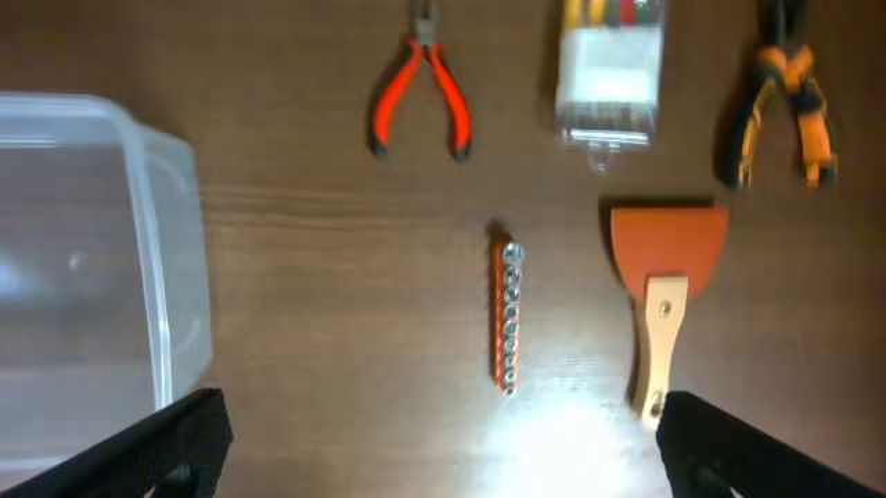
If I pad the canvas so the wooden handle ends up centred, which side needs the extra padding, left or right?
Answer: Right
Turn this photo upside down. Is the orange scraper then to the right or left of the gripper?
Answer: Left
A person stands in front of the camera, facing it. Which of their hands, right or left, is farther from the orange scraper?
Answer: Right
